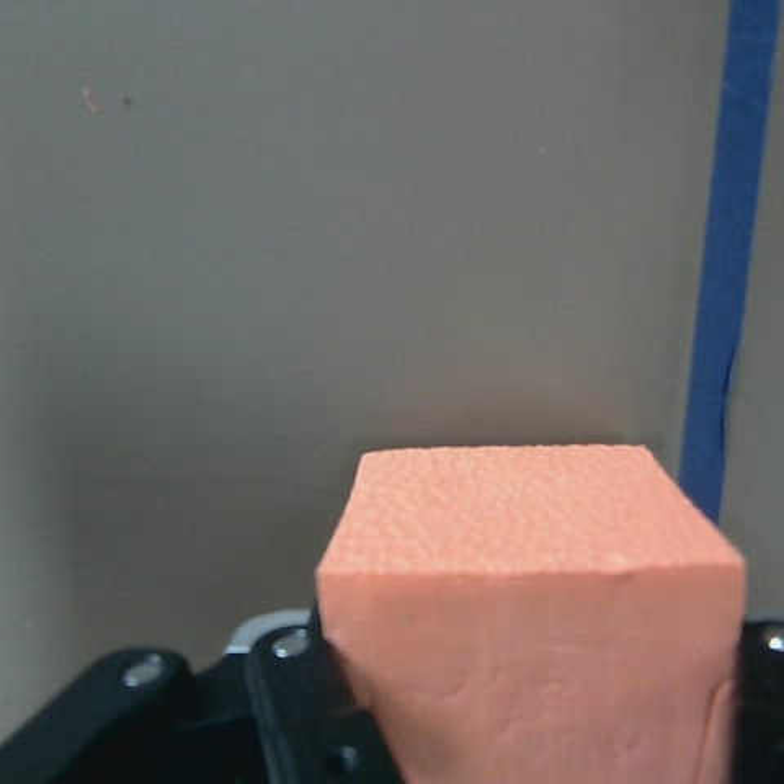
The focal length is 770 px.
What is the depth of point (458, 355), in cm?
16.2
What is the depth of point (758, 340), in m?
0.16
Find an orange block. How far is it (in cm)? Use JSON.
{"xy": [533, 605], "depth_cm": 10.7}
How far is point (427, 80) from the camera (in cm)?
15.2
